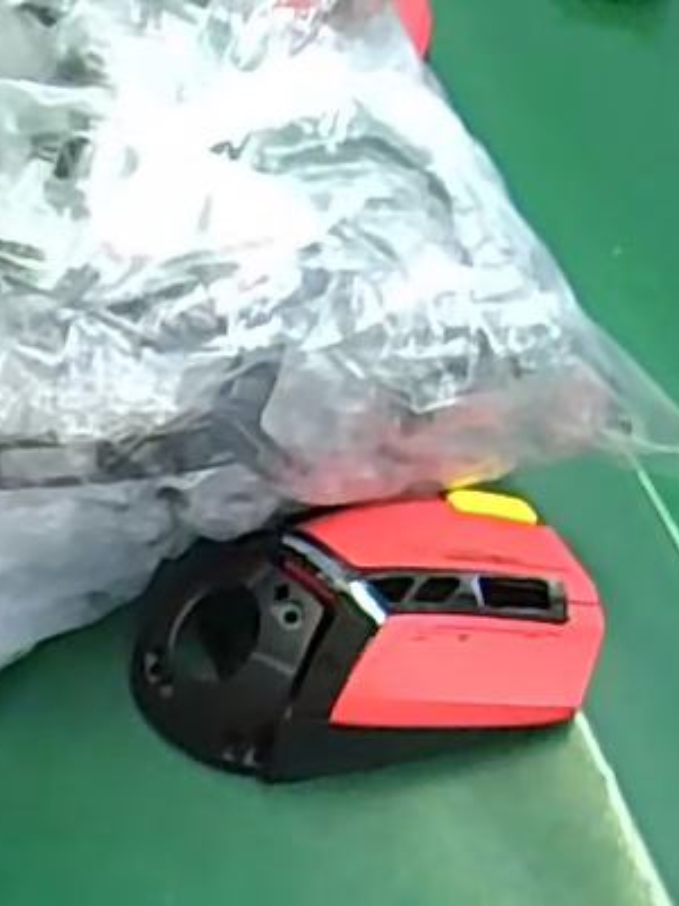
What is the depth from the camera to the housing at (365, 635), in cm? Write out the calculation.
Edges: (130, 682), (598, 590)
Physical size across the line of sight ~ 12.5 cm
Apparent size = sqrt((598 - 130)**2 + (682 - 590)**2) = 477 px
Focal length ~ 1340 px
Distance = focal length * physical size / apparent size = 1340 * 12.5 / 477 = 35.1 cm
